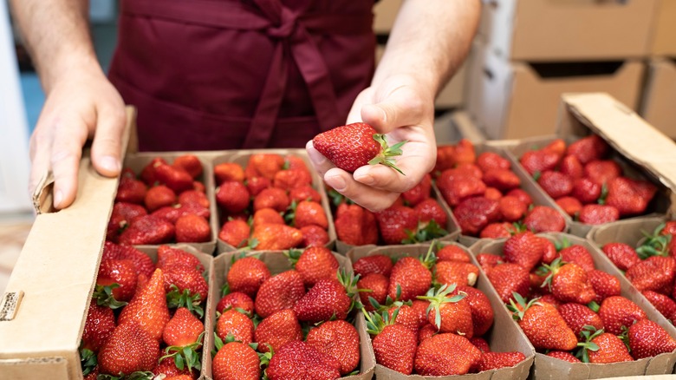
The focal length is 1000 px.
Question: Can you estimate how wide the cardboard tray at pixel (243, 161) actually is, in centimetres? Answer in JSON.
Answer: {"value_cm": 11.4}

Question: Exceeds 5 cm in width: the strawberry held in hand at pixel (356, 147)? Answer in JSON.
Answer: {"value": false}

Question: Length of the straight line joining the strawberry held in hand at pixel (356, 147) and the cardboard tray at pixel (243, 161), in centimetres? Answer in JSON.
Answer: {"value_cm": 28.0}

